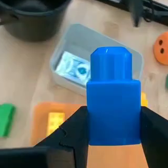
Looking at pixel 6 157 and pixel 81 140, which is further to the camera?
pixel 81 140

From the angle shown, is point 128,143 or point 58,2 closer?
point 128,143

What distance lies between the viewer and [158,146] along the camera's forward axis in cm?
7.3

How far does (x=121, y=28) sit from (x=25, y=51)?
292mm

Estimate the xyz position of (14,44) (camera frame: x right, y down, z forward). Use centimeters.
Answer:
(-16.8, -9.7, 42.6)

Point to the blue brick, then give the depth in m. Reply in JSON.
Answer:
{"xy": [110, 96], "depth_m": 0.095}

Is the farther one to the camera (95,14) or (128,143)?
(95,14)

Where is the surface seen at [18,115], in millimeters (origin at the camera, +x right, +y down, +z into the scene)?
(-139, 67, 376)

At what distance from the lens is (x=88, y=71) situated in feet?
1.387

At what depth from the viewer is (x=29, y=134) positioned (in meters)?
0.367

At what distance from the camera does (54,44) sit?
1.481 feet

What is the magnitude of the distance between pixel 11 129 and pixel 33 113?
2.06 inches

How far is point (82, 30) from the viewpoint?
0.407 metres

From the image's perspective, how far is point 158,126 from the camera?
74 mm

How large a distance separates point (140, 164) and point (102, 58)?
38.3cm

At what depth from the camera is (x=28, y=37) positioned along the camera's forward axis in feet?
1.313

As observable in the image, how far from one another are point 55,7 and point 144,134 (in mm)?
434

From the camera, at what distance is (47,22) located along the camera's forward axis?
34.7 centimetres
